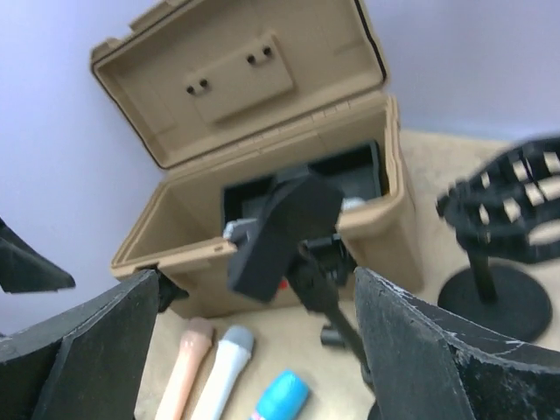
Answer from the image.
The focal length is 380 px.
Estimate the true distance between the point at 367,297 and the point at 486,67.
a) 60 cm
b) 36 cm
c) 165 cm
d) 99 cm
a)
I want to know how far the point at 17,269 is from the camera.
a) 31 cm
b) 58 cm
a)
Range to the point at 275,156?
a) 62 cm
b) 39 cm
a)
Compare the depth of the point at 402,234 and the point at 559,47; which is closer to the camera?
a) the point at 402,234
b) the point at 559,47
a)
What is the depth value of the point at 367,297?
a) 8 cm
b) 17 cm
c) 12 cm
c)
